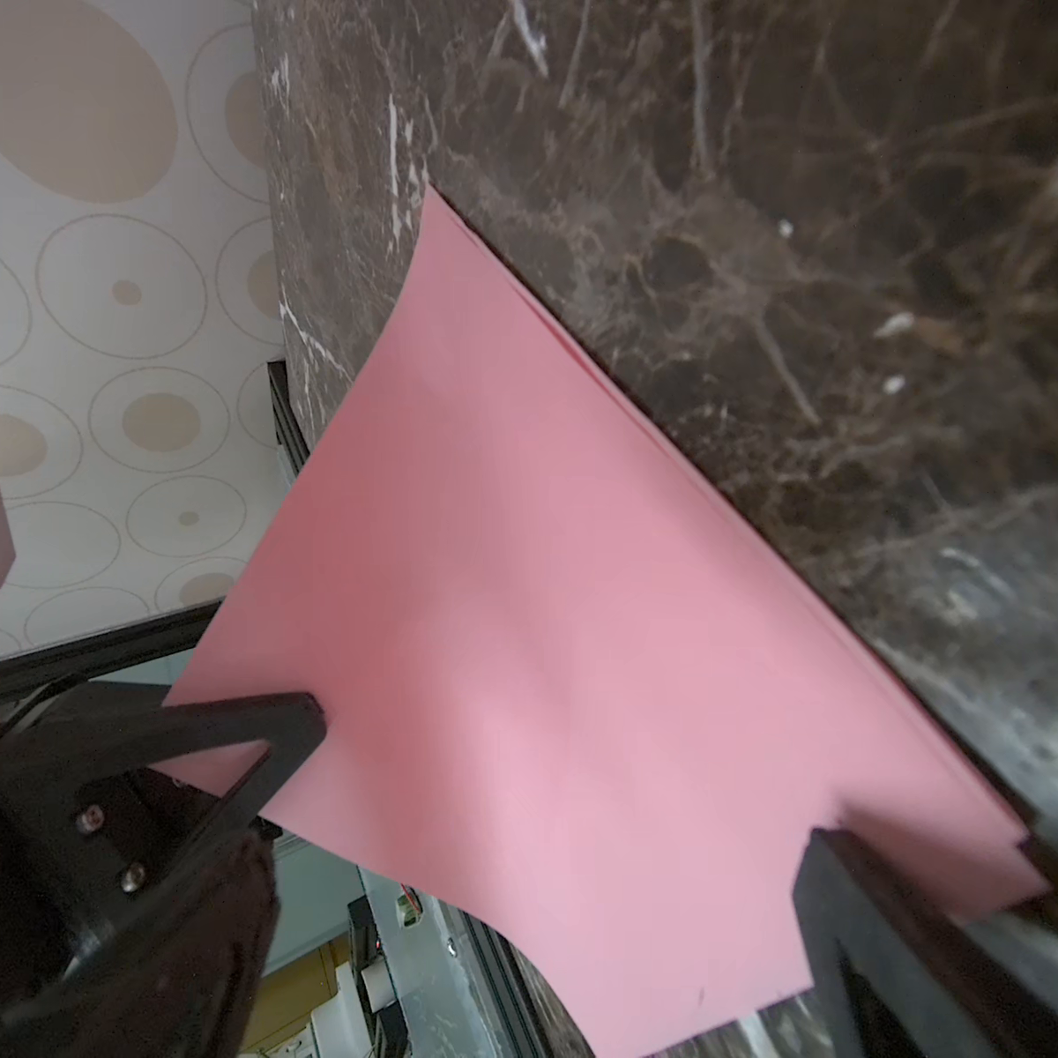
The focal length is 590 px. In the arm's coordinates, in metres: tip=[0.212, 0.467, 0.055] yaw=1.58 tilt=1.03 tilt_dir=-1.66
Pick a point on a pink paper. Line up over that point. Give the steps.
Pink paper: at (606, 707)
Where the gripper would land: (717, 767)
Error right in the picture ≈ -0.032 m
Error up in the picture ≈ -0.008 m, after correcting for the viewing angle (in raw pixels, the point is above the landing spot)
Picture right, in the arm's axes = (cos(yaw), sin(yaw)) = (cos(1.58), sin(1.58)) = (-0.009, 1.000)
Picture up, in the arm's axes = (-sin(yaw), cos(yaw)) = (-1.000, -0.009)
Move = error right × picture right + error up × picture up = -0.032 × (-0.009, 1.000) + (-0.008) × (-1.000, -0.009) = (0.008, -0.032) m
Target = tip + move = (0.212, 0.467) + (0.008, -0.032) = (0.220, 0.435) m
Distance to move = √(0.008² + (-0.032)²) = 0.033 m
Lined up before the move (within 0.02 m)? 0.033 ≥ 0.02, so no
